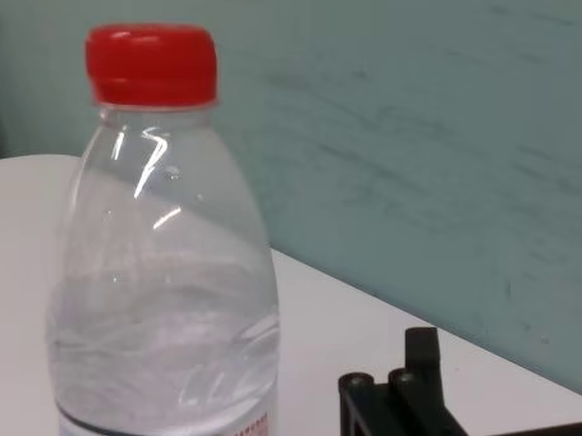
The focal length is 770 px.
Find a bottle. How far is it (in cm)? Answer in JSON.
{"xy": [164, 316], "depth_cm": 20.1}
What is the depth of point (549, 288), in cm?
47.7
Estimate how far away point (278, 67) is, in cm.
61.3
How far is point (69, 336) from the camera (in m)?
0.205
